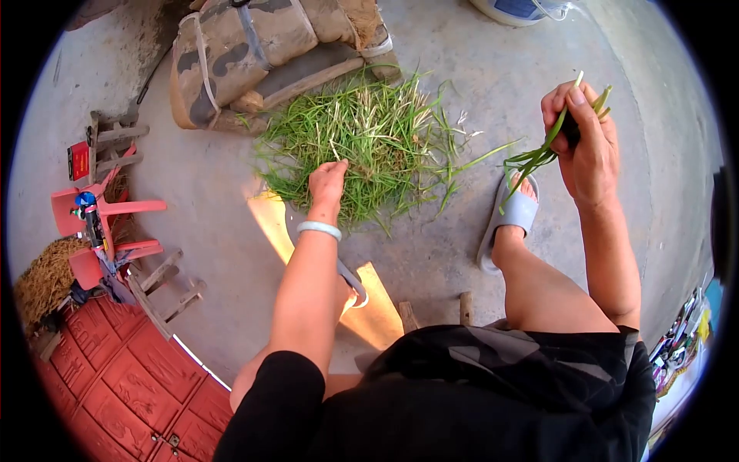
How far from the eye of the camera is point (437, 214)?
551mm

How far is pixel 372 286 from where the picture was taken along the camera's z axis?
671mm

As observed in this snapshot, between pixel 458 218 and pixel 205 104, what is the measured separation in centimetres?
59.4

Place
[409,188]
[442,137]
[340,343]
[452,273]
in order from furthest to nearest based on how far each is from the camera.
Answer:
1. [340,343]
2. [452,273]
3. [409,188]
4. [442,137]

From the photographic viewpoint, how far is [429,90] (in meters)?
0.43

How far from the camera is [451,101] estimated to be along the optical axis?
0.43m

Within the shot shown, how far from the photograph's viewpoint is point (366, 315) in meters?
0.72

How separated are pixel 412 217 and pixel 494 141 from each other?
0.27 metres

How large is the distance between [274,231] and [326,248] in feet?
1.29

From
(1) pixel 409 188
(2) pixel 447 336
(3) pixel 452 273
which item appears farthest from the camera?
(3) pixel 452 273

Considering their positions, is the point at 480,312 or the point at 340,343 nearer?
the point at 480,312

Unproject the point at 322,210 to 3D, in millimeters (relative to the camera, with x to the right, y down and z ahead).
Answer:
(-73, -24, 385)

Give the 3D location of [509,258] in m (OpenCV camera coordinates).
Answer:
(0.268, 0.061, 0.384)

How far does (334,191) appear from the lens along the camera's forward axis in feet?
1.35

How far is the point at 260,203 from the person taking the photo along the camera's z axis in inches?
25.35

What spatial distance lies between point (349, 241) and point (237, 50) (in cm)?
51.8

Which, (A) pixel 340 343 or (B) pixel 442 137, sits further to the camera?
(A) pixel 340 343

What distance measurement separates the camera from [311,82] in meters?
0.40

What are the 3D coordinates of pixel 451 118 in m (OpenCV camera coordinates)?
(0.181, -0.230, 0.450)

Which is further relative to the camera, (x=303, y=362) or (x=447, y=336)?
(x=447, y=336)

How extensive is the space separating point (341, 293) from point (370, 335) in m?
0.26

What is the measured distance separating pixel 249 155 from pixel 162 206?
62.7 centimetres

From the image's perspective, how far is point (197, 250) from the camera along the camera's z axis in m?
0.80
